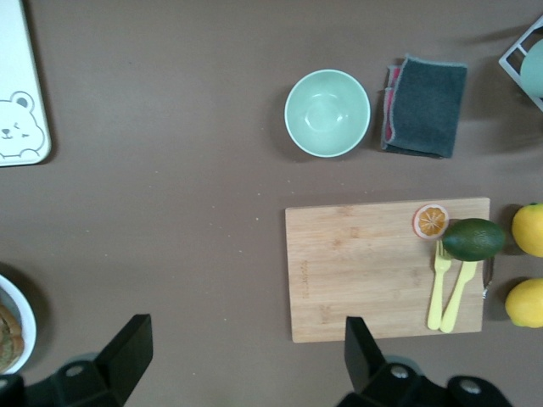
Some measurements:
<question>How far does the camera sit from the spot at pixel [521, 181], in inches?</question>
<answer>20.8</answer>
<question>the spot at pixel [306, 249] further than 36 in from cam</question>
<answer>no</answer>
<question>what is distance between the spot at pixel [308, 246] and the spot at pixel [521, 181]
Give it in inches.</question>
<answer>14.3</answer>
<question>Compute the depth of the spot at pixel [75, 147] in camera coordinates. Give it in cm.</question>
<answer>52.4</answer>
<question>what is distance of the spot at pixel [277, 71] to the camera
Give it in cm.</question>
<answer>50.1</answer>
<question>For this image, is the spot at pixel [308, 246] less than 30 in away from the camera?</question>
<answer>yes</answer>
